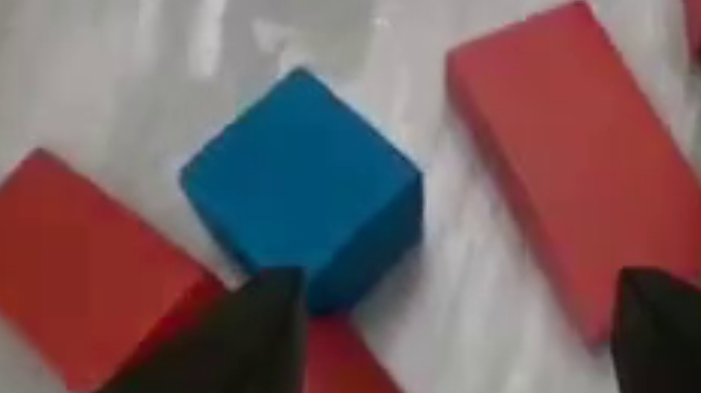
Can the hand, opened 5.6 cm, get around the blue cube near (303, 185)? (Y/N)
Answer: Y
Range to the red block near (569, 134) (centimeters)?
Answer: Its depth is about 17.8 cm.
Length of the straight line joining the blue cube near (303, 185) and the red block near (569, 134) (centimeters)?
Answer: 5.1 cm
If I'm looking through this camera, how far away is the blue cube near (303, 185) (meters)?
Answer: It's roughly 0.162 m from the lens.
